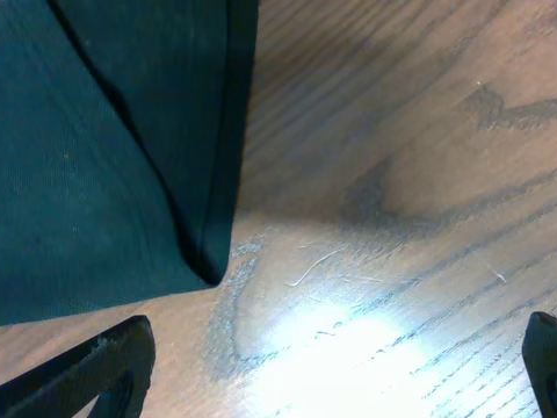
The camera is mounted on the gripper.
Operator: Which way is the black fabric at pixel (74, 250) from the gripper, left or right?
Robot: With respect to the fingers, the black fabric at pixel (74, 250) is located on the left.
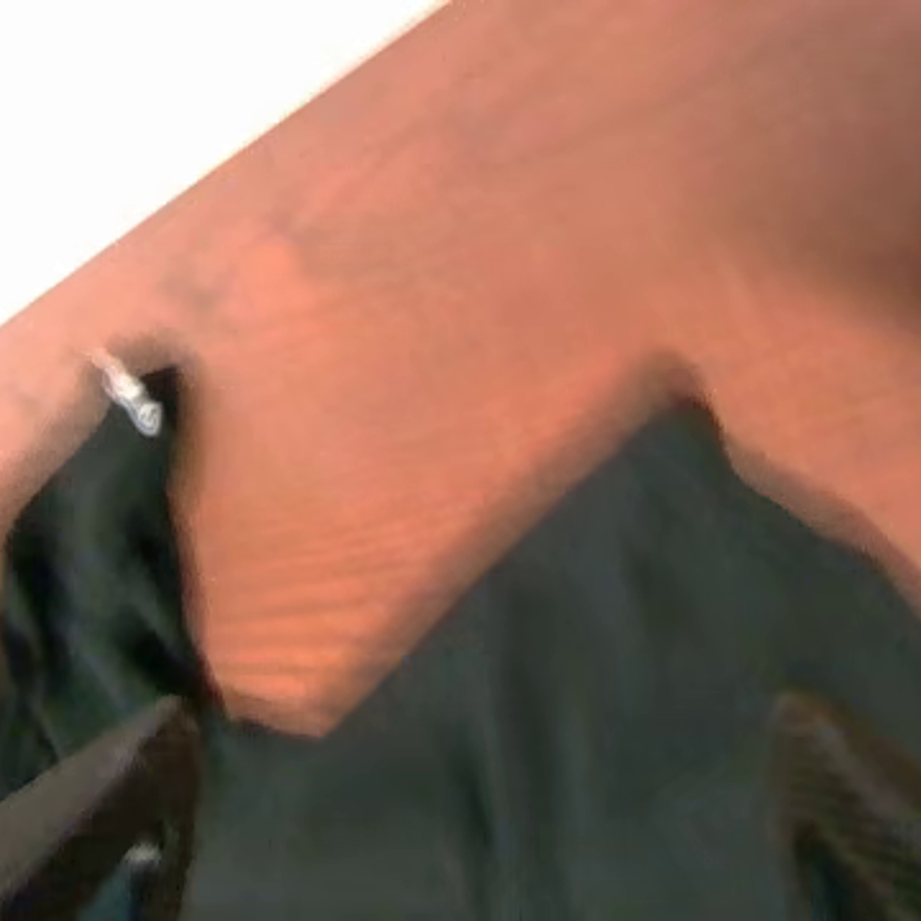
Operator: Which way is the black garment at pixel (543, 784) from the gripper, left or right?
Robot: With respect to the fingers, the black garment at pixel (543, 784) is located on the right.
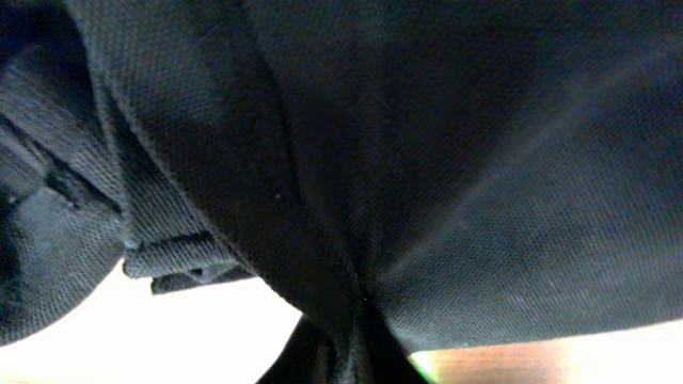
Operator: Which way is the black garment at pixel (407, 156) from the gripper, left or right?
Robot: With respect to the fingers, the black garment is located on the right.
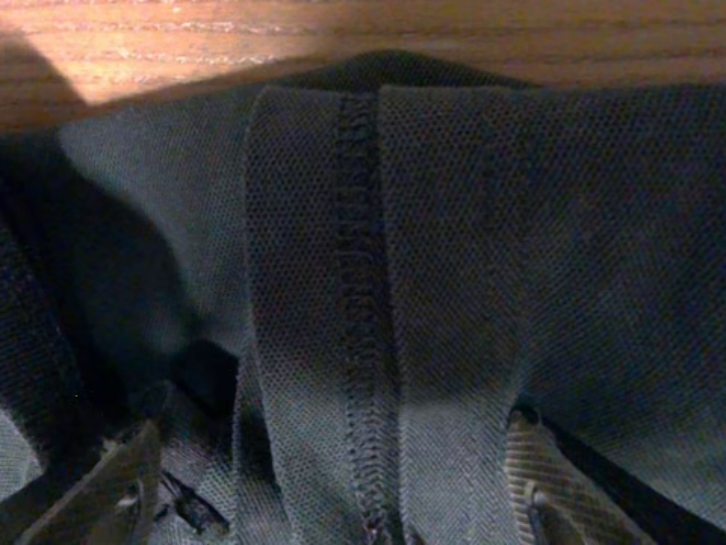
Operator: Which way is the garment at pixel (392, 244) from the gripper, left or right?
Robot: With respect to the fingers, the garment is located on the right.
